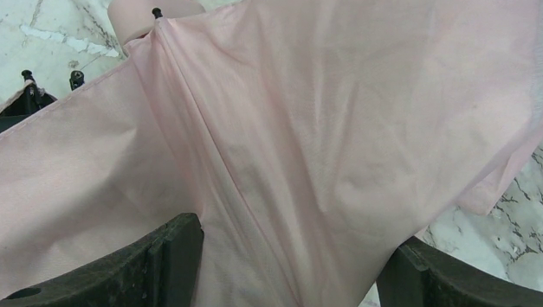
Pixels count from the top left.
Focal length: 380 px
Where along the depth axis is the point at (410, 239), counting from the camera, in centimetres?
about 11.0 centimetres

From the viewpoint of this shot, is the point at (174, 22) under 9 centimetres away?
nope

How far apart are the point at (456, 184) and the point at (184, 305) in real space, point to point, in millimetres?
about 99 millimetres

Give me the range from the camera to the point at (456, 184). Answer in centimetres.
about 11.5 centimetres

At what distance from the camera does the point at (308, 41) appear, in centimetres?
about 13.2 centimetres

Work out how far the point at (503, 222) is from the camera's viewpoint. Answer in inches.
about 7.8 inches

